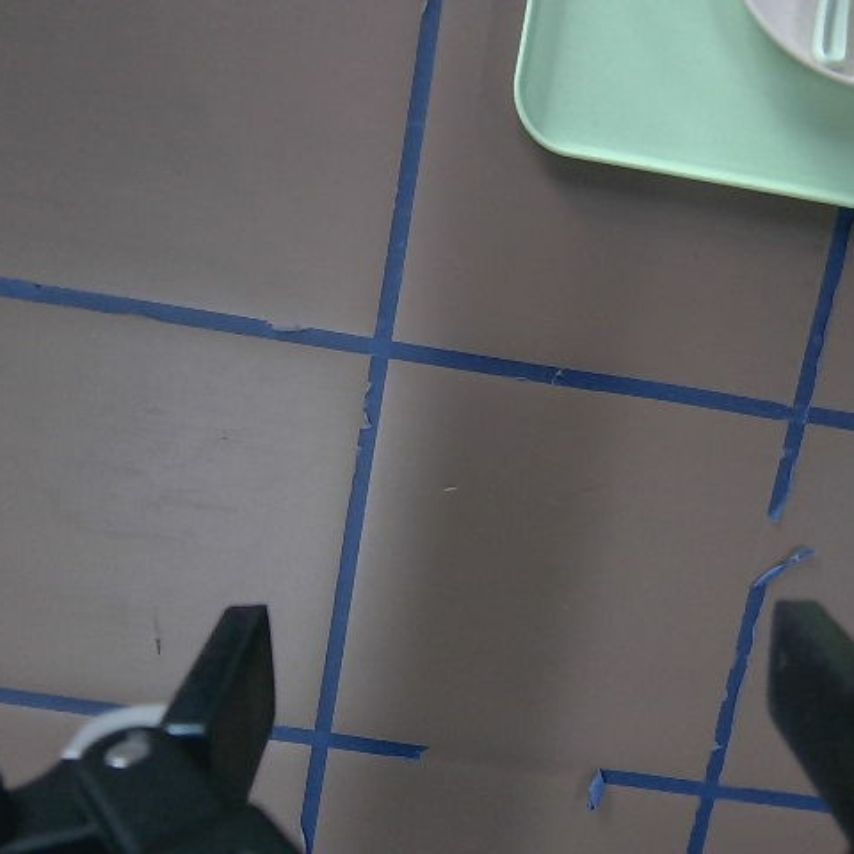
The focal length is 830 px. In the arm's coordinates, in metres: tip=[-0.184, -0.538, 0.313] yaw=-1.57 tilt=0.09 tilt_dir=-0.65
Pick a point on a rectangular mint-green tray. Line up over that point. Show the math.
Rectangular mint-green tray: pixel (676, 88)
Going straight down, the gripper lands at: (464, 419)
Error right in the picture ≈ 0.114 m
Error up in the picture ≈ 0.173 m
Picture right, in the arm's axes = (cos(yaw), sin(yaw)) = (cos(-1.57), sin(-1.57)) = (0.001, -1.000)
Picture up, in the arm's axes = (-sin(yaw), cos(yaw)) = (1.000, 0.001)
Move = error right * picture right + error up * picture up = 0.114 * (0.001, -1.000) + 0.173 * (1.000, 0.001) = (0.173, -0.114) m
Target = tip + move = (-0.184, -0.538) + (0.173, -0.114) = (-0.011, -0.652) m
Length of the move = sqrt(0.173^2 + (-0.114)^2) = 0.207 m
Lined up already (within 0.02 m)? 0.207 >= 0.02, so no
